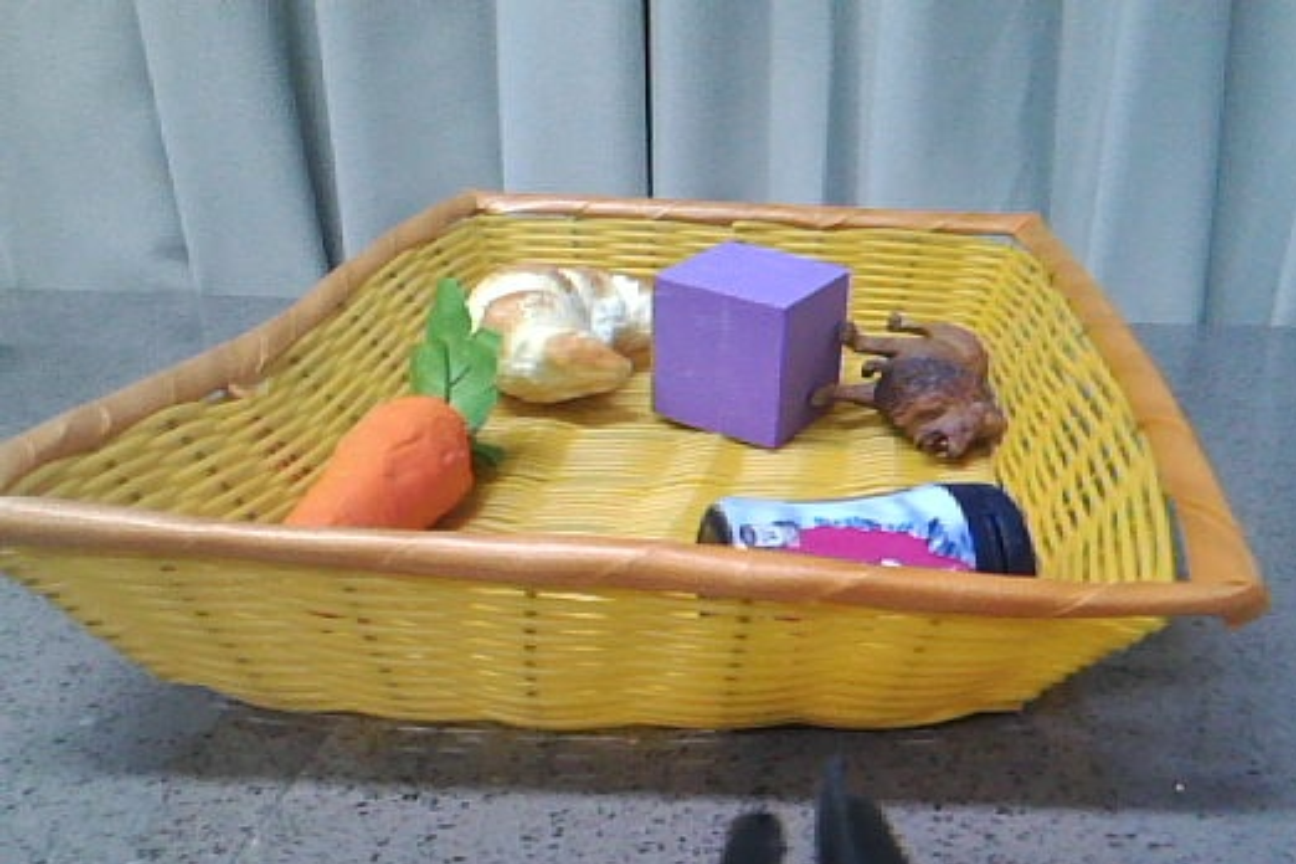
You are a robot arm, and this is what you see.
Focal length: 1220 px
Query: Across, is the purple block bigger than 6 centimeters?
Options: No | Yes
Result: Yes
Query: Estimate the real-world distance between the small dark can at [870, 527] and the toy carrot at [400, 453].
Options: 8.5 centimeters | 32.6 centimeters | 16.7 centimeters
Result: 16.7 centimeters
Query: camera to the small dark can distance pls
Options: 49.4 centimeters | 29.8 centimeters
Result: 29.8 centimeters
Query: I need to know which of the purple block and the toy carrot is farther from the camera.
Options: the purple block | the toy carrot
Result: the purple block
